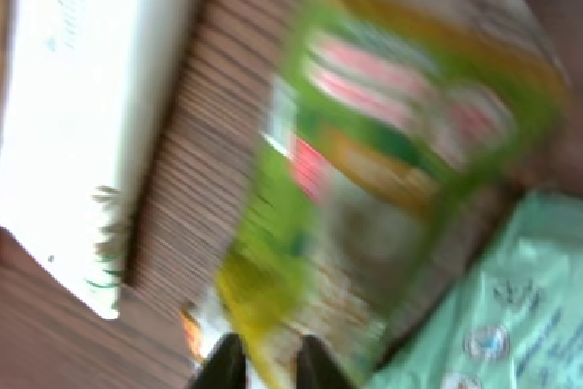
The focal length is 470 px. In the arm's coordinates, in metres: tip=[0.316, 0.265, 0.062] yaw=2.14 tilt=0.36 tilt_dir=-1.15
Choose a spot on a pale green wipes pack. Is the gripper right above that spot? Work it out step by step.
Pale green wipes pack: pixel (572, 354)
Going straight down, the gripper lands at: (312, 278)
Gap right in the image ≈ 0.064 m
Gap up in the image ≈ -0.014 m
Image right, in the arm's axes = (cos(yaw), sin(yaw)) = (cos(2.14), sin(2.14)) = (-0.539, 0.842)
Image up, in the arm's axes = (-sin(yaw), cos(yaw)) = (-0.842, -0.539)
Move = gap right × image right + gap up × image up = 0.064 × (-0.539, 0.842) + (-0.014) × (-0.842, -0.539) = (-0.023, 0.061) m
Target = tip + move = (0.316, 0.265) + (-0.023, 0.061) = (0.293, 0.326) m
Distance to move = √((-0.023)² + 0.061²) = 0.065 m
Lined up (within 0.02 m)? 0.065 ≥ 0.02, so no
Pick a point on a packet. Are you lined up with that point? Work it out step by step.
Packet: pixel (420, 85)
Going straight down, the gripper lands at: (312, 278)
Gap right in the image ≈ 0.021 m
Gap up in the image ≈ 0.053 m
Image right, in the arm's axes = (cos(yaw), sin(yaw)) = (cos(2.14), sin(2.14)) = (-0.539, 0.842)
Image up, in the arm's axes = (-sin(yaw), cos(yaw)) = (-0.842, -0.539)
Move = gap right × image right + gap up × image up = 0.021 × (-0.539, 0.842) + 0.053 × (-0.842, -0.539) = (-0.056, -0.011) m
Target = tip + move = (0.316, 0.265) + (-0.056, -0.011) = (0.260, 0.254) m
Distance to move = √((-0.056)² + (-0.011)²) = 0.057 m
Lined up (within 0.02 m)? 0.057 ≥ 0.02, so no
